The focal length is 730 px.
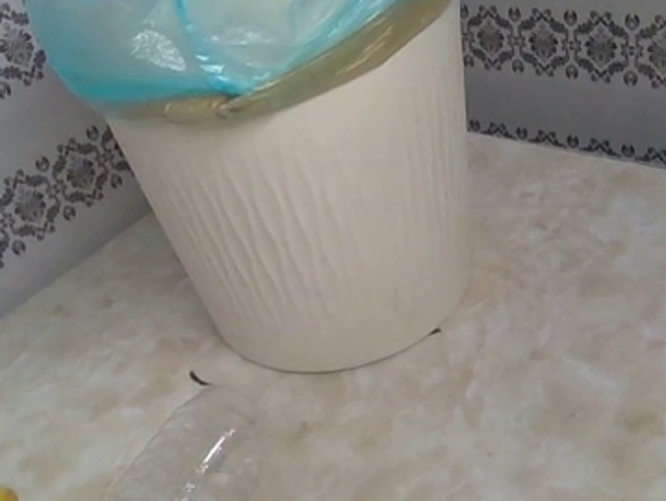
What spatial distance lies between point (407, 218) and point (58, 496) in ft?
0.989

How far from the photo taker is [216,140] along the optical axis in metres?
0.393

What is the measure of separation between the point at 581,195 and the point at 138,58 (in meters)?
0.415

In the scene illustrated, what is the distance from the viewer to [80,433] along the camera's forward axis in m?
0.538

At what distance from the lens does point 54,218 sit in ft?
2.344

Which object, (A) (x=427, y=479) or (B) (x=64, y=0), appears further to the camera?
(A) (x=427, y=479)

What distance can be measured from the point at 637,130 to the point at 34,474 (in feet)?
2.013

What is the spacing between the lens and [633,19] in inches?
25.70

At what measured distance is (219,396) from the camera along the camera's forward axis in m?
0.513

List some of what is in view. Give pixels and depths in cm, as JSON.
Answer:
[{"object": "cream bin", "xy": [308, 221], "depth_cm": 43.4}]

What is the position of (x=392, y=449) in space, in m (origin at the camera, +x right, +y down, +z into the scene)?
(0.038, 0.128, 0.464)

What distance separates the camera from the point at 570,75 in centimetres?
72.6

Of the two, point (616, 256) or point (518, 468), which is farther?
point (616, 256)

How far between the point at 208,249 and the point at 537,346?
0.769ft

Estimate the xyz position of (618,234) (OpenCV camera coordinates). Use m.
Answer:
(0.229, -0.012, 0.579)

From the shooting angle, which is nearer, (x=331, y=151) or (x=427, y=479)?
(x=331, y=151)

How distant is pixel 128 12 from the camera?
0.351 m

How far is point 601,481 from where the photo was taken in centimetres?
41.1
